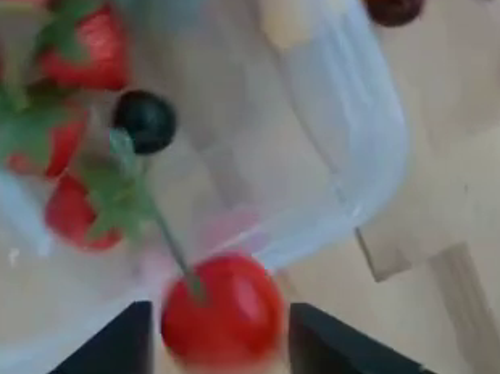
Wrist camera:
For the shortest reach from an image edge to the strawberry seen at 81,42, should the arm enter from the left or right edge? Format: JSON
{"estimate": "left"}
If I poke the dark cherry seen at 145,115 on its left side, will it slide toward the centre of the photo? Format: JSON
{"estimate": "yes"}
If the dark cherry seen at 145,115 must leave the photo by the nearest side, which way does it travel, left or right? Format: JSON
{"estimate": "left"}
